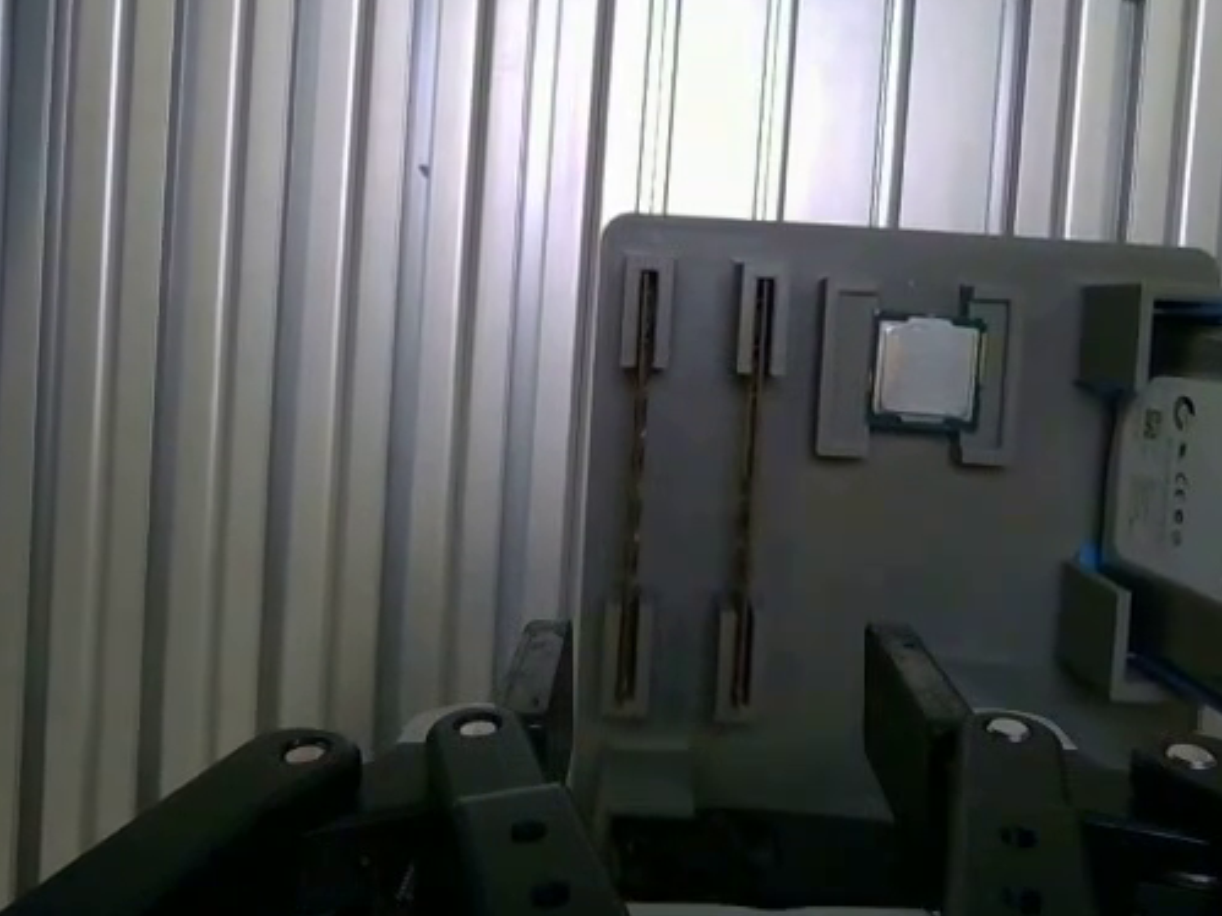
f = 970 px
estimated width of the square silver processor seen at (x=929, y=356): 0.033 meters.
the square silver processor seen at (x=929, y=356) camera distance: 0.308 meters.
